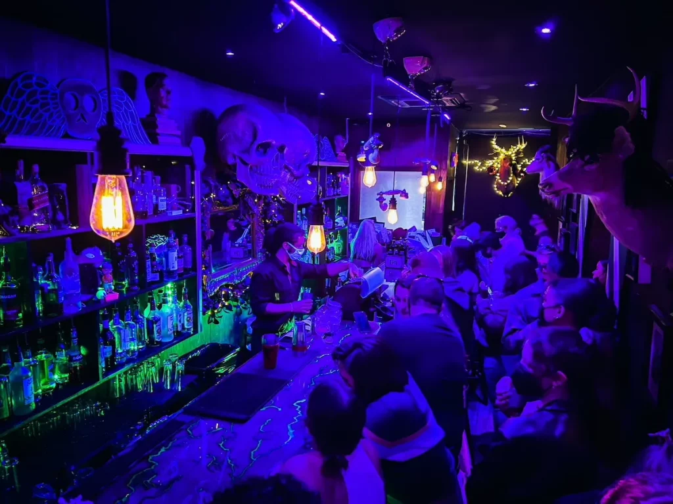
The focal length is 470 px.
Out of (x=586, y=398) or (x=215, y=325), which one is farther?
(x=215, y=325)

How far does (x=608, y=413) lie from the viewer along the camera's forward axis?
208 cm

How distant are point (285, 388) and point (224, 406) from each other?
1.17ft

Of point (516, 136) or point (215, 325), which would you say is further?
point (516, 136)

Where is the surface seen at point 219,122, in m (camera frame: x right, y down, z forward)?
(-1.06, -1.18, 4.23)

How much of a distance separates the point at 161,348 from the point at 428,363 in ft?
6.42

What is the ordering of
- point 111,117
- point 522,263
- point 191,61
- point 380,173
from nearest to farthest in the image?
1. point 111,117
2. point 191,61
3. point 522,263
4. point 380,173

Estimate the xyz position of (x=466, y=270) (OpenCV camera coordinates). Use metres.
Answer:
(1.20, 0.17, 4.29)

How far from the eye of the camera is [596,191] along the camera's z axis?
213 cm

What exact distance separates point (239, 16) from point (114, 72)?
4.59ft

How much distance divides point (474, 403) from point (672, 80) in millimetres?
3287

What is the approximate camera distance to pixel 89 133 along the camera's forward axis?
8.74ft

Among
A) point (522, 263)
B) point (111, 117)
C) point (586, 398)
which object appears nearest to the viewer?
point (111, 117)

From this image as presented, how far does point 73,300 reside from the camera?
2.54m

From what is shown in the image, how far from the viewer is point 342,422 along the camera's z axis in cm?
143

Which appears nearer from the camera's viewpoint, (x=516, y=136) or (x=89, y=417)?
(x=89, y=417)

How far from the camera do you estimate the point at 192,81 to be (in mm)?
4102

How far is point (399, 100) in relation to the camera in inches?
208

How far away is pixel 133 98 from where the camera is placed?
3438 millimetres

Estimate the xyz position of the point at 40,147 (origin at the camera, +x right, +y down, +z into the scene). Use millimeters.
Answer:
(-1436, -505, 2258)

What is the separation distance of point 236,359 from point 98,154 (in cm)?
234

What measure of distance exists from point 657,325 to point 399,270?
3730 mm

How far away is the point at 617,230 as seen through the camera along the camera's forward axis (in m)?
2.08
